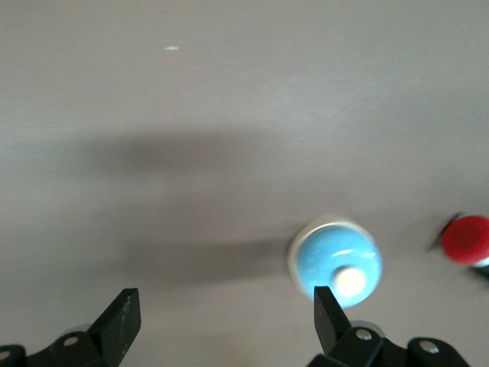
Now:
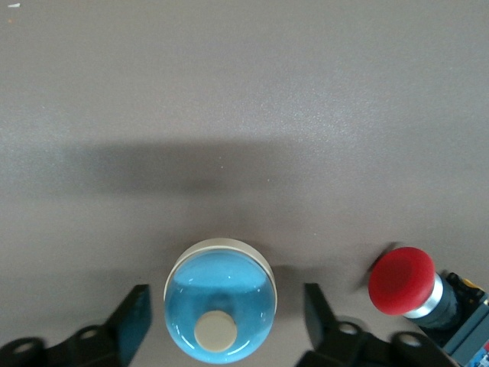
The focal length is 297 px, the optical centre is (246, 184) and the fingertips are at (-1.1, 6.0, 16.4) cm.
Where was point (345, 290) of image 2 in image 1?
[423, 250]
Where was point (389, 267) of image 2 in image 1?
[460, 230]
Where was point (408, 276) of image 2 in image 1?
[477, 236]
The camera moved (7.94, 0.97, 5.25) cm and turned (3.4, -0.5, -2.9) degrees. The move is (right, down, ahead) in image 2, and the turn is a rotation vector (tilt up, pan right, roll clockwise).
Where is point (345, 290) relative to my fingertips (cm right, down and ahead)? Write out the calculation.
Match in image 1: (423, 250)
Lens distortion: small
With the camera's turn undone = (423, 250) rotated by (-3.4, 0.5, 2.9) degrees = (425, 278)
Shift in x = 425 - 345 = 80 px
Pixels from centre = 425 - 246 = 179 px
Depth = (focal length * move right - pixels from centre * move ahead) / shift = (297 * 7.94 - 179 * 5.25) / 80 = (2358.18 - 939.75) / 80 = 1418.43 / 80 = 17.7 cm
Right of the camera = (x - centre x) * depth / focal length = (345 - 246) * 17.7 / 297 = 5.9 cm
Down from the camera = (y - centre y) * depth / focal length = (290 - 184) * 17.7 / 297 = 6.3 cm
Offset = (right, down, depth) - fingertips = (5.9, 6.3, 17.7) - (-1.1, 6.0, 16.4) = (7.0, 0.3, 1.3) cm
Between the fingers? no
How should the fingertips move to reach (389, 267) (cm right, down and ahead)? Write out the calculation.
Match in image 1: (460, 230)
Lens distortion: small
With the camera's turn undone = (460, 230) rotated by (-3.4, 0.5, 2.9) degrees = (464, 260)
Shift in x = 464 - 389 = 75 px
Pixels from centre = 464 - 246 = 218 px
Depth = (focal length * move right - pixels from centre * move ahead) / shift = (297 * 7.94 - 218 * 5.25) / 75 = (2358.18 - 1144.5) / 75 = 1213.68 / 75 = 16.2 cm
Right of the camera = (x - centre x) * depth / focal length = (389 - 246) * 16.2 / 297 = 7.8 cm
Down from the camera = (y - centre y) * depth / focal length = (267 - 184) * 16.2 / 297 = 4.5 cm
Offset = (right, down, depth) - fingertips = (7.8, 4.5, 16.2) - (-1.1, 6.0, 16.4) = (8.9, -1.5, -0.2) cm
Between the fingers? no
